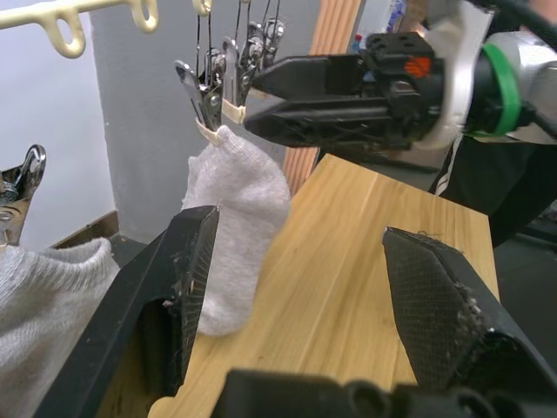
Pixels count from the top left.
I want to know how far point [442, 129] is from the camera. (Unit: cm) It's 18.0 cm away.
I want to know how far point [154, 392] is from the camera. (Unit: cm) It's 6.6 cm away.
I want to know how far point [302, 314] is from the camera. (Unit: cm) It's 34.3 cm away.
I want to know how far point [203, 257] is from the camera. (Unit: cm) It's 8.0 cm away.
